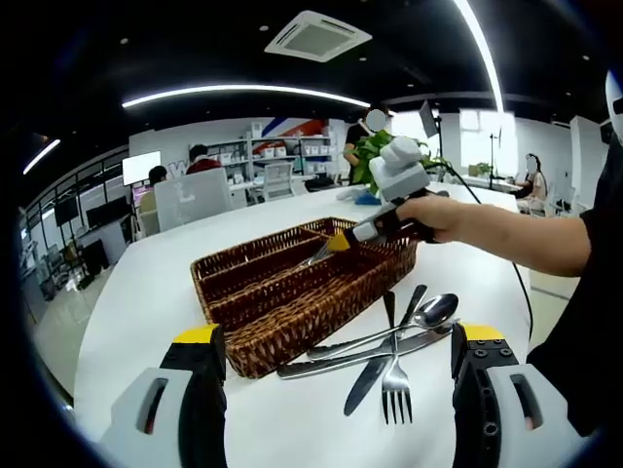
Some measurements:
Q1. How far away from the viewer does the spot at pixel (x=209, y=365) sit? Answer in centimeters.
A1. 6.4 centimeters

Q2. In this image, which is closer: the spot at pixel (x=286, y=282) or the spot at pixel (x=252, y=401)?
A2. the spot at pixel (x=252, y=401)

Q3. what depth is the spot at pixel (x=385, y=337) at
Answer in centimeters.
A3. 21.3 centimeters

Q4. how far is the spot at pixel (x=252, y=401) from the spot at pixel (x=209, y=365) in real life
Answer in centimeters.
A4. 12.8 centimeters

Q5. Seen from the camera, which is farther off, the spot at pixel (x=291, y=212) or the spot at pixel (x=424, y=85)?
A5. the spot at pixel (x=424, y=85)

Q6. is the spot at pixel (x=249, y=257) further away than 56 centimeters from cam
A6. no

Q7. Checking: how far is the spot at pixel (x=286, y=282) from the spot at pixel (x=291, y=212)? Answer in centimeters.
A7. 60.0 centimeters

